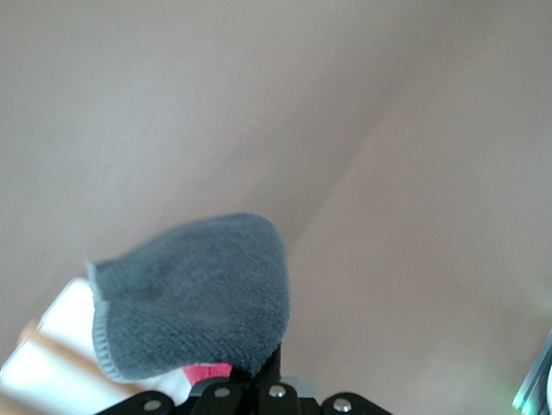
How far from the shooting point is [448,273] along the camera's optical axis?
0.523 metres

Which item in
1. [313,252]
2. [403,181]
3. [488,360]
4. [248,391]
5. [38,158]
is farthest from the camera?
[488,360]

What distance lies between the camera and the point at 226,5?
1.418 feet

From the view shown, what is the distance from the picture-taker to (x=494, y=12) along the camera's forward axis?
55.5 cm

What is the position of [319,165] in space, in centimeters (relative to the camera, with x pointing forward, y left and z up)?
(46.5, -5.2, 5.0)

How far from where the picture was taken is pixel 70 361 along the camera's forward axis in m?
0.287

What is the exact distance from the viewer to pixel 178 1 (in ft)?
1.367

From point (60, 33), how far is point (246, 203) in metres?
0.246

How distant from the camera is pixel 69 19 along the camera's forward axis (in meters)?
0.384

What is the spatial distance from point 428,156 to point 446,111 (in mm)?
69

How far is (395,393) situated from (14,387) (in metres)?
0.421

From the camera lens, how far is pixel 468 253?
53.4cm

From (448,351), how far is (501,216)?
0.674ft

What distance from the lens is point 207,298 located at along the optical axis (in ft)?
0.475

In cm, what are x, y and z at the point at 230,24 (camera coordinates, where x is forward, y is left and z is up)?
(43.4, 5.0, 20.0)

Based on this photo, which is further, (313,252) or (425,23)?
(425,23)

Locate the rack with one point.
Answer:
[51,369]

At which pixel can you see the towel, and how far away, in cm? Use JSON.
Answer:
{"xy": [194, 304], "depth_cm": 14.3}

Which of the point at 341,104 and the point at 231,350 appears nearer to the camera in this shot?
the point at 231,350
